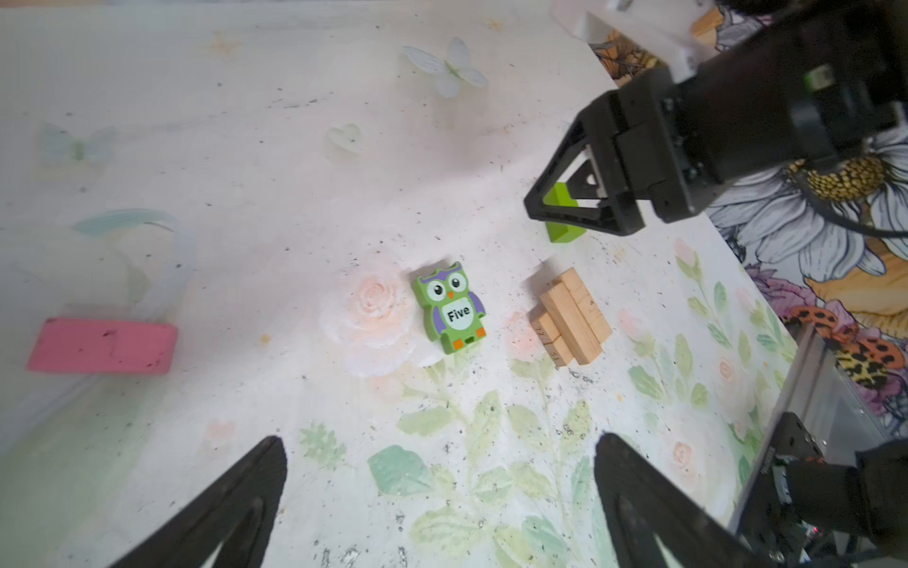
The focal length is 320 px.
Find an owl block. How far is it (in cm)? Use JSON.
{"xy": [452, 306], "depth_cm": 28.3}
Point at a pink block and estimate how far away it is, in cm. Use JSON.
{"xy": [80, 346], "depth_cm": 18.8}
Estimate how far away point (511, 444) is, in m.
0.281
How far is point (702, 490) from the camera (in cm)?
34.4
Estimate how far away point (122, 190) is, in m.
0.235
